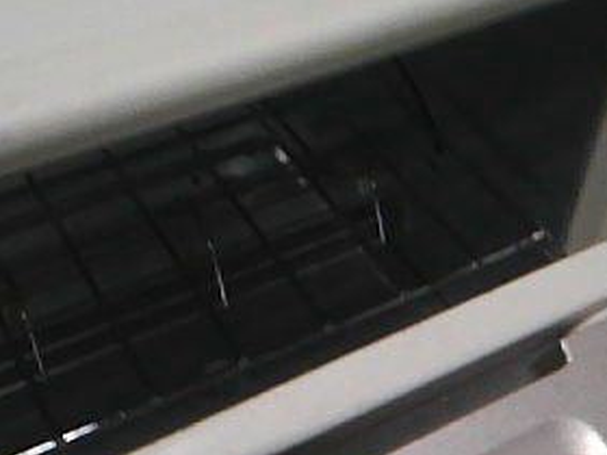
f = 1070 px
[request] I'm trying to tell which is farther from the camera, the spot at (605, 161) or the spot at (133, 16).
[reply] the spot at (605, 161)
[request] What's the depth to the spot at (191, 445)?
[reply] 133 mm
[request] How far apart are the spot at (191, 445) and the spot at (399, 37) in real space, point to point?
[reply] 62 mm
[request] How far away from the viewer does the spot at (382, 33) sit?
[reply] 147 mm
[request] How far away does the spot at (484, 436) sit from the point where this was shot?
[reply] 151 mm
[request] what's the real distance the spot at (605, 161) to the spot at (189, 57)
[reply] 138 mm
